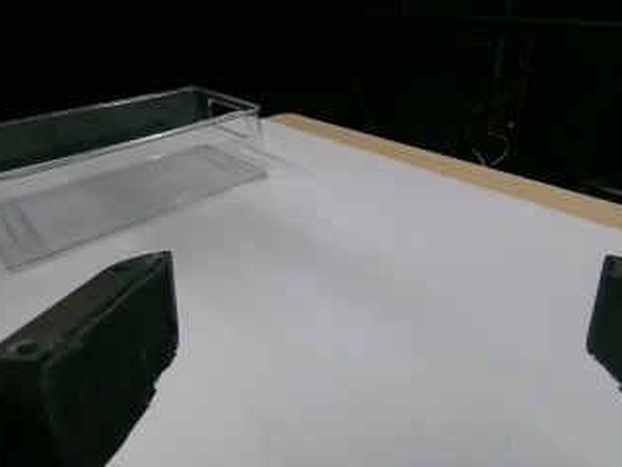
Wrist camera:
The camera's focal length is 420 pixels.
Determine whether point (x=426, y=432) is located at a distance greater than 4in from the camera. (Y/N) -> Y
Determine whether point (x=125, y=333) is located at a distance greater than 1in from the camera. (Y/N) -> Y
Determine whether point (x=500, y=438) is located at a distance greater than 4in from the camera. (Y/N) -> Y
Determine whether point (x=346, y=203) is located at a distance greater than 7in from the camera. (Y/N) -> Y
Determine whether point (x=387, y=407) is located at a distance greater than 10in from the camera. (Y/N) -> N
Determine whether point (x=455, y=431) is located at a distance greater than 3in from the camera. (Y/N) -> Y
